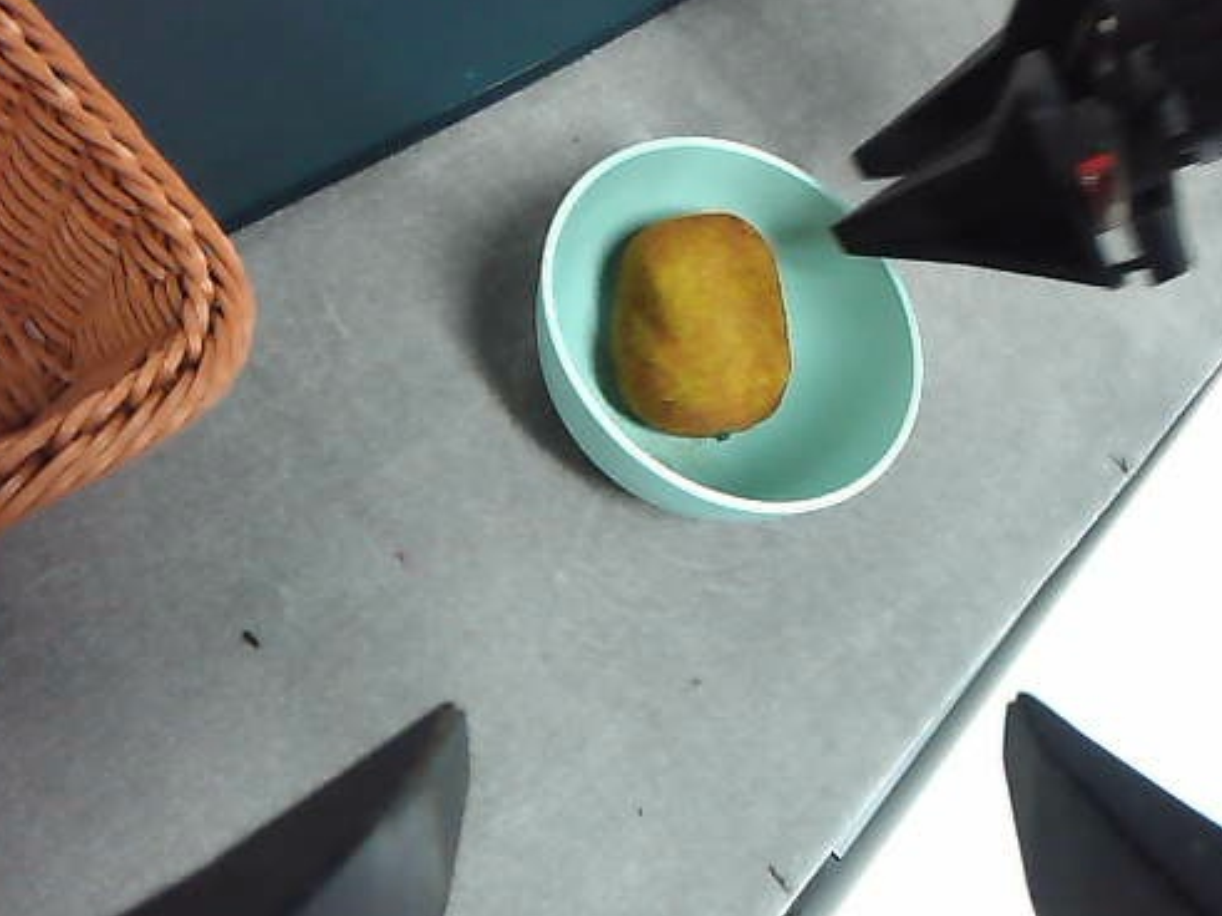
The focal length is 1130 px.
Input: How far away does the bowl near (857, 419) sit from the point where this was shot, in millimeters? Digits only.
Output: 355
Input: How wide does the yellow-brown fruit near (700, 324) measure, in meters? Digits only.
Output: 0.05
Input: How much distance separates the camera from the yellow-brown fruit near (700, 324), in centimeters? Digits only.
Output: 33
